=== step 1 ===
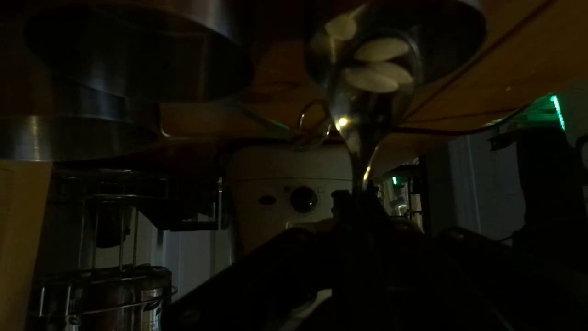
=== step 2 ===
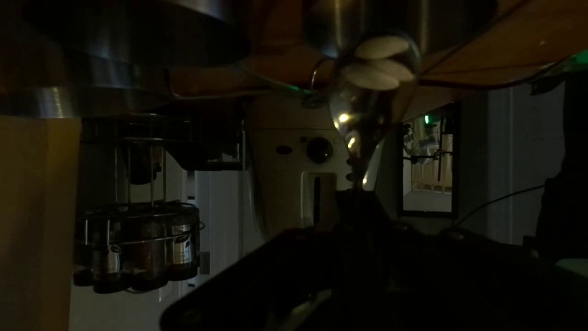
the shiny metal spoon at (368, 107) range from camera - 0.137 m
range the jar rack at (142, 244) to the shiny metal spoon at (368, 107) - 0.372 m
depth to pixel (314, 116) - 0.319 m
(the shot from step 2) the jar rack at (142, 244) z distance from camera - 0.414 m
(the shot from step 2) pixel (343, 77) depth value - 0.135 m
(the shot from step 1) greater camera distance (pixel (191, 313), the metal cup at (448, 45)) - the metal cup at (448, 45)
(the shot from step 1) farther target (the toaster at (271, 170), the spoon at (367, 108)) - the toaster
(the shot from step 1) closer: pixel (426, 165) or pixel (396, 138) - pixel (396, 138)
